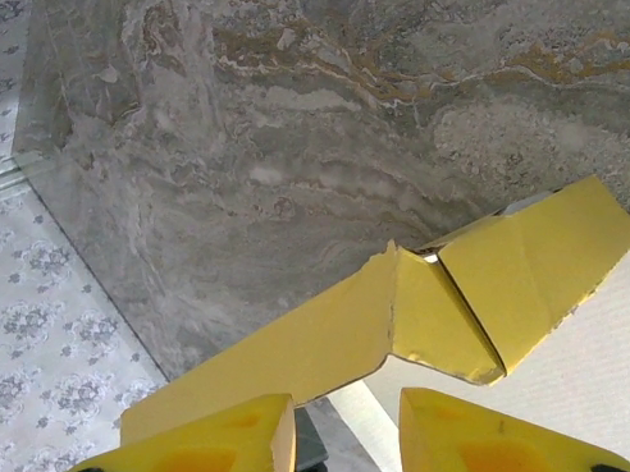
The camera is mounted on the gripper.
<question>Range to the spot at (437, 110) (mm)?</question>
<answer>The camera is 235mm from the spot at (437, 110).</answer>
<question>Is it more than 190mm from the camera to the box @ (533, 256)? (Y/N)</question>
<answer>N</answer>
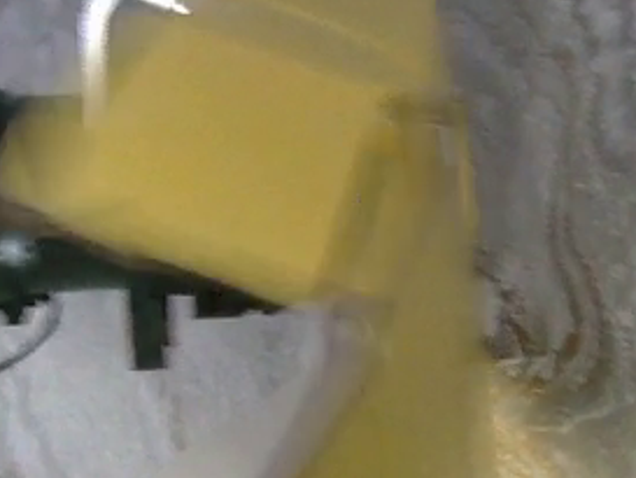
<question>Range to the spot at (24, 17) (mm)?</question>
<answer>The camera is 659mm from the spot at (24, 17).</answer>
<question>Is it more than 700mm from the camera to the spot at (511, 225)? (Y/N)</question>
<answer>N</answer>
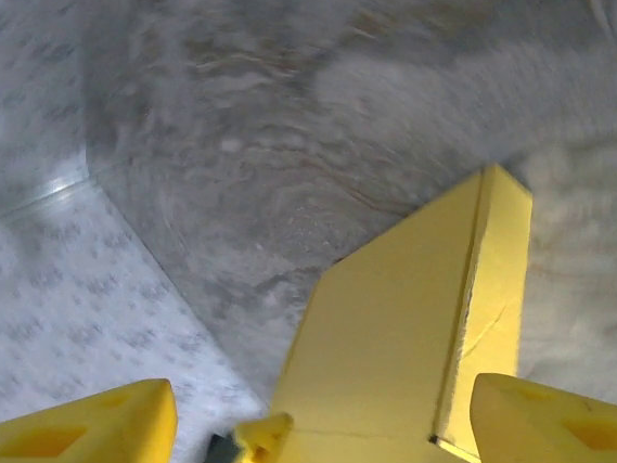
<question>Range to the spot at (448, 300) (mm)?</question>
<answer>The camera is 185mm from the spot at (448, 300).</answer>
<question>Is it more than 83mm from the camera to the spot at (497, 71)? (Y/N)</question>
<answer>Y</answer>
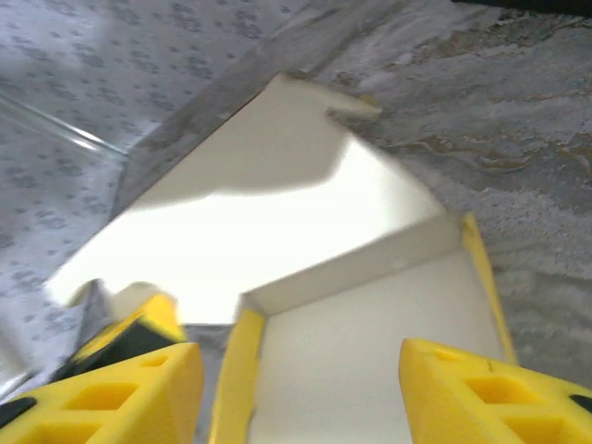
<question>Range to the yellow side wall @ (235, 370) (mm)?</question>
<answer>The camera is 309mm from the yellow side wall @ (235, 370).</answer>
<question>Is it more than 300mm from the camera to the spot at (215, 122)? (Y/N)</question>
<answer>Y</answer>
